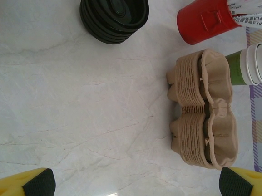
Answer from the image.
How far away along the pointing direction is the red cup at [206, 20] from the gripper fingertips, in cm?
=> 33.9 cm
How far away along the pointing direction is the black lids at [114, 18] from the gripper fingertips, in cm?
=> 19.5 cm
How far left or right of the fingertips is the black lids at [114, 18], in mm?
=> left: 28 mm
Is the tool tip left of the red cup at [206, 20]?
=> yes
